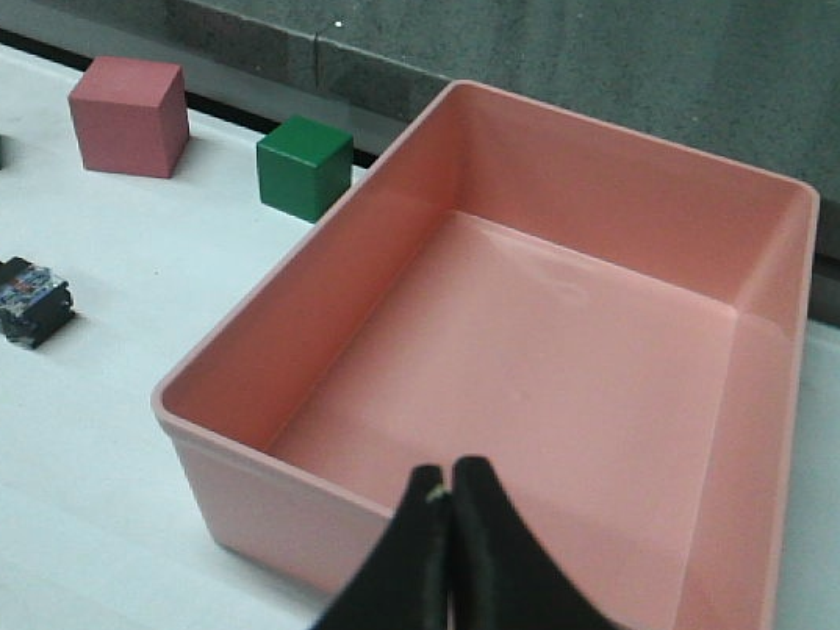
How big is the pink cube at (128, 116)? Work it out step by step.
Physical size ≈ 7.7 cm
Edge pixels: (71, 110), (186, 122)
Size in pixels = sqrt((186 - 71)^2 + (122 - 110)^2) = 116 px
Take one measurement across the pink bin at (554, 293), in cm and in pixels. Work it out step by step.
Physical size ≈ 24.2 cm
Edge pixels: (243, 301), (792, 425)
Size in pixels = sqrt((792 - 243)^2 + (425 - 301)^2) = 563 px
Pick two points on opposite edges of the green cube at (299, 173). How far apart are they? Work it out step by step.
Physical size ≈ 6.6 cm
Edge pixels: (287, 211), (317, 123)
Size in pixels = sqrt((317 - 287)^2 + (211 - 123)^2) = 93 px
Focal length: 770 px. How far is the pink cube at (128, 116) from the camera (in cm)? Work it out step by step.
Depth = focal length * physical size / size in pixels = 770 * 7.7 / 116 = 51.1 cm
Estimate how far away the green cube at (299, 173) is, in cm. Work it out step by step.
Depth = focal length * physical size / size in pixels = 770 * 6.6 / 93 = 54.6 cm
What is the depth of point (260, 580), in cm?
35.5
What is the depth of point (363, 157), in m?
0.60
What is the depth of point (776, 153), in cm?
50.5
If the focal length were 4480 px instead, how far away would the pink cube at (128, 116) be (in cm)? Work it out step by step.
Depth = focal length * physical size / size in pixels = 4480 * 7.7 / 116 = 297.4 cm
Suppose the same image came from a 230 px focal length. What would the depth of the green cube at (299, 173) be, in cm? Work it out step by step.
Depth = focal length * physical size / size in pixels = 230 * 6.6 / 93 = 16.3 cm
